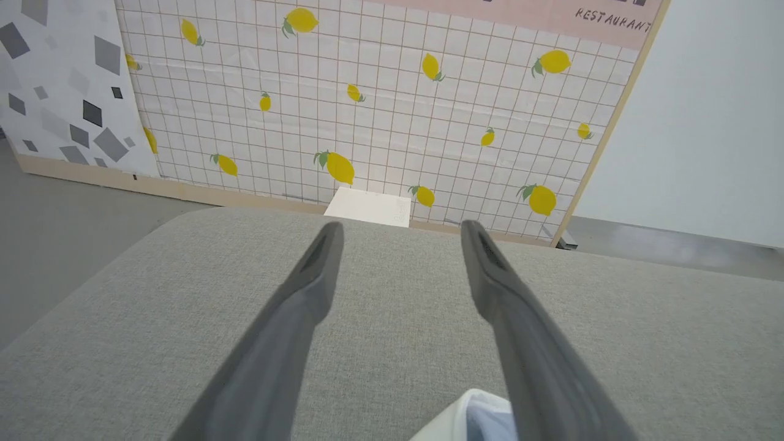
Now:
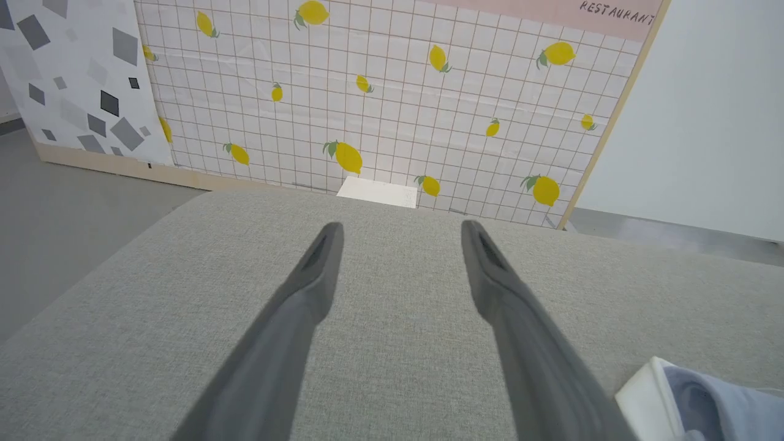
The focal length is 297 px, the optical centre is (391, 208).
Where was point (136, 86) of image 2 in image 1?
[119, 95]
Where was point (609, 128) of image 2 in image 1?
[606, 137]
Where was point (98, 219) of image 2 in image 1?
[80, 234]
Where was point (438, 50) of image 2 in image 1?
[431, 58]
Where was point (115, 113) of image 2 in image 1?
[98, 123]
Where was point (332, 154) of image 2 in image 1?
[323, 165]
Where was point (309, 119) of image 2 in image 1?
[298, 129]
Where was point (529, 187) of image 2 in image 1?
[525, 197]
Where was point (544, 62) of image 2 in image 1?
[539, 71]
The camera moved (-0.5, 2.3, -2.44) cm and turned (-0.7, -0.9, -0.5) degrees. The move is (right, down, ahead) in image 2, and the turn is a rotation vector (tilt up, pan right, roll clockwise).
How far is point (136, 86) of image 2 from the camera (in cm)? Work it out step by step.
Match in image 1: (119, 95)
Lens distortion: too large to triangulate
Estimated depth ≈ 83.2 cm
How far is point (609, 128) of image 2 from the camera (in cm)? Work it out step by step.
Match in image 1: (606, 137)
Lens distortion: small
Corrected for the turn = (606, 137) rotated by (0.7, 0.9, 0.5) degrees = (614, 134)
Shift in y = 134 - 128 = 6 px, too small to triangulate
Estimated depth ≈ 76.8 cm
